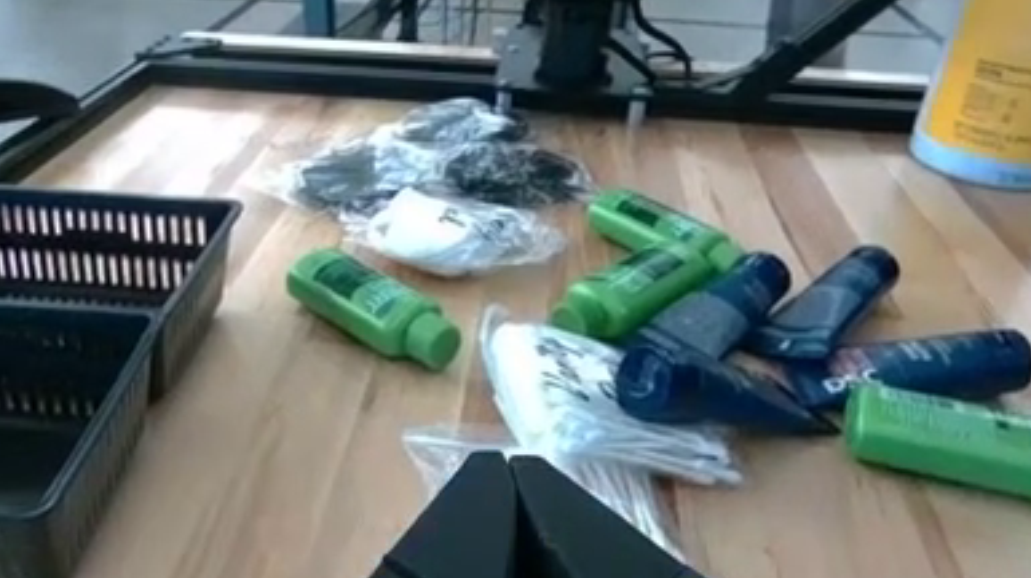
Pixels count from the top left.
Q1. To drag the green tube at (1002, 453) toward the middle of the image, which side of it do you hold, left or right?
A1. left

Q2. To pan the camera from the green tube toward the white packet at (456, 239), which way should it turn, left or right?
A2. left

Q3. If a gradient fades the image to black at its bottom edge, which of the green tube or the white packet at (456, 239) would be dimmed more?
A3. the green tube

